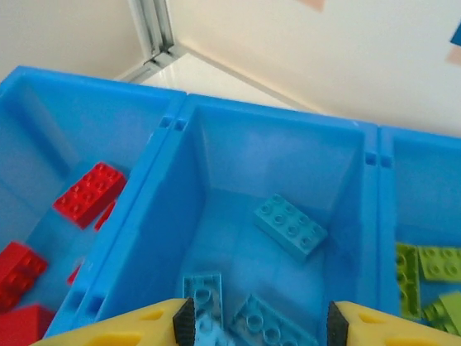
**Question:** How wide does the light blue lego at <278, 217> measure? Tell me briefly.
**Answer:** Approximately 3.6 centimeters.

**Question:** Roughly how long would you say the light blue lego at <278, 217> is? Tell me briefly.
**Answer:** I'd put the light blue lego at <278, 217> at 6.2 centimeters.

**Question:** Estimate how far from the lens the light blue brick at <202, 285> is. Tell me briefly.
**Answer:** I'd estimate 26.3 centimeters.

